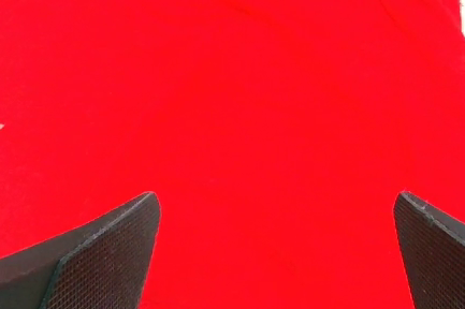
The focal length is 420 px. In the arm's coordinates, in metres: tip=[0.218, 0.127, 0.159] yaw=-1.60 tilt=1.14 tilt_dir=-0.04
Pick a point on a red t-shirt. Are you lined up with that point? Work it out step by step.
Red t-shirt: at (249, 53)
Spot straight below the gripper: (272, 232)
Error right in the picture ≈ -0.018 m
Error up in the picture ≈ 0.133 m
Picture right, in the arm's axes = (cos(yaw), sin(yaw)) = (cos(-1.60), sin(-1.60)) = (-0.029, -1.000)
Picture up, in the arm's axes = (-sin(yaw), cos(yaw)) = (1.000, -0.029)
Move = error right × picture right + error up × picture up = -0.018 × (-0.029, -1.000) + 0.133 × (1.000, -0.029) = (0.134, 0.014) m
New position = tip + move = (0.218, 0.127) + (0.134, 0.014) = (0.352, 0.141) m
Distance to move = √(0.134² + 0.014²) = 0.135 m
Lined up (within 0.02 m)? 0.135 ≥ 0.02, so no
